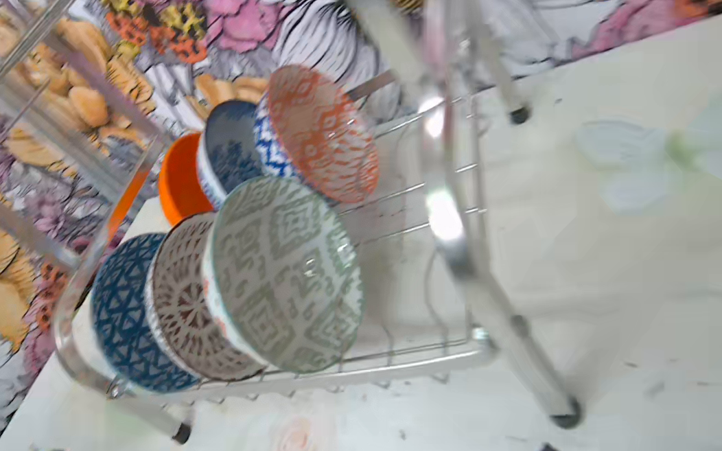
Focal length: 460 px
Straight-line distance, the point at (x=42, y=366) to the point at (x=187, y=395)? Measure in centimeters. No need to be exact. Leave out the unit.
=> 58
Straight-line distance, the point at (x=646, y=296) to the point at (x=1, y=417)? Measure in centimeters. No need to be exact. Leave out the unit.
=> 83
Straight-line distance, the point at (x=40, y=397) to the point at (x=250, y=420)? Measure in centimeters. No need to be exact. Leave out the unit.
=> 43
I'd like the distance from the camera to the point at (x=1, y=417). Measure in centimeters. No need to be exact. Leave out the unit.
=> 64
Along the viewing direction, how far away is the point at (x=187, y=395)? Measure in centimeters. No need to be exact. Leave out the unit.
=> 29
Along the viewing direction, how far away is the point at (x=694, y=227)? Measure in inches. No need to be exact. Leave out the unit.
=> 11
